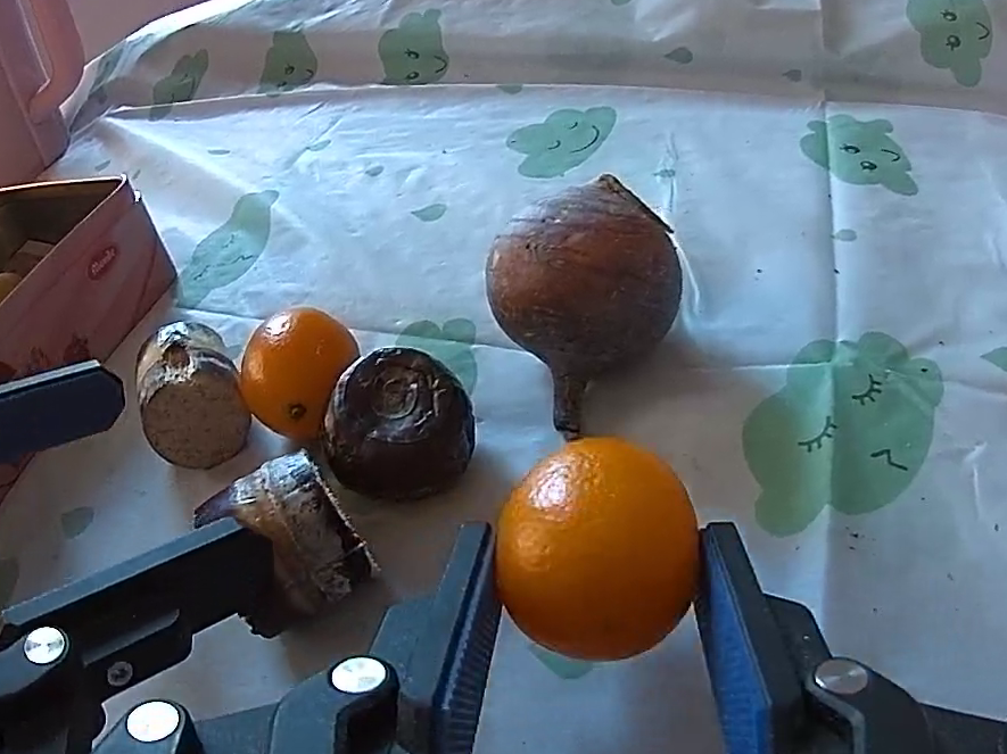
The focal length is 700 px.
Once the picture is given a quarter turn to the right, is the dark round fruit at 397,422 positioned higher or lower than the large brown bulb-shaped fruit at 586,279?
Higher.
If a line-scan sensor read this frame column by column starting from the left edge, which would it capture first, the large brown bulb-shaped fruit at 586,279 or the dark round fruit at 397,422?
The dark round fruit.
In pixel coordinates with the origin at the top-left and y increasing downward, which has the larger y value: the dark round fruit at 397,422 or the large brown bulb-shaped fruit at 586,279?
The dark round fruit.
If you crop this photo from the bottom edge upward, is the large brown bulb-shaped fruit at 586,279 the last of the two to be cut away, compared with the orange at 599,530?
Yes.
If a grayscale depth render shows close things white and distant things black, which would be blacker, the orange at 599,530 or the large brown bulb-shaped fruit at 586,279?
The large brown bulb-shaped fruit.
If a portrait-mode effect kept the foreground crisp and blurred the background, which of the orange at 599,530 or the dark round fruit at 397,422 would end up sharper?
The orange.
